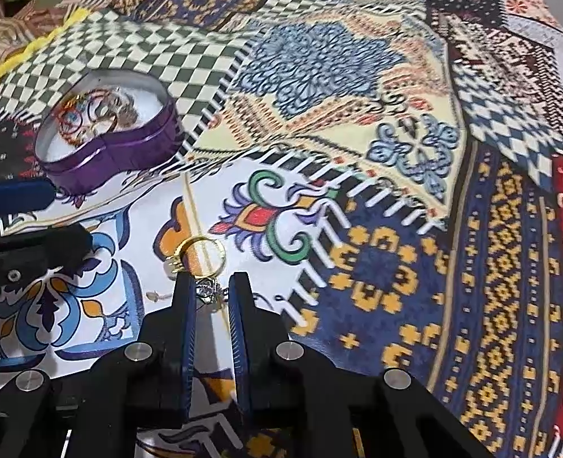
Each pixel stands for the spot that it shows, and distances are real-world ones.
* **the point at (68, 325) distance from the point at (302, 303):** 0.096 m.
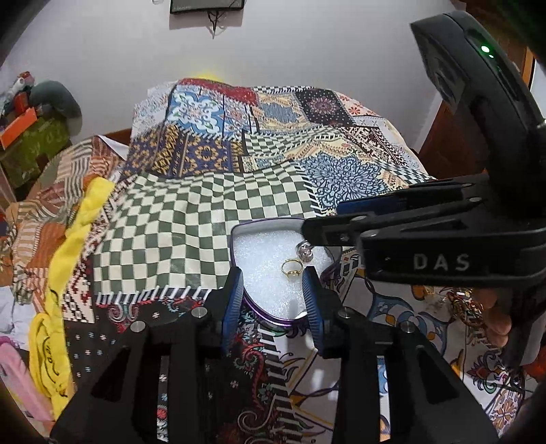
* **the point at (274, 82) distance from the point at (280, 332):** 1.383 m.
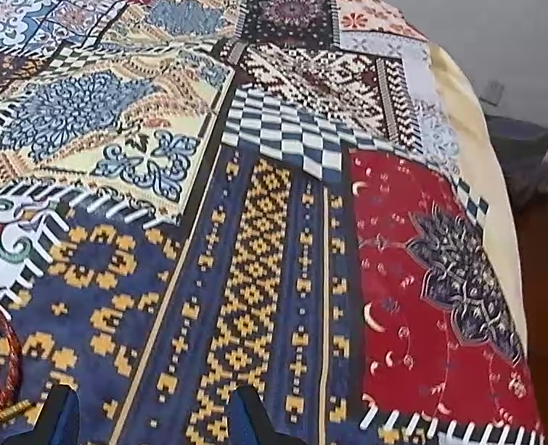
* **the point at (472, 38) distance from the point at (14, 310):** 1.597 m.
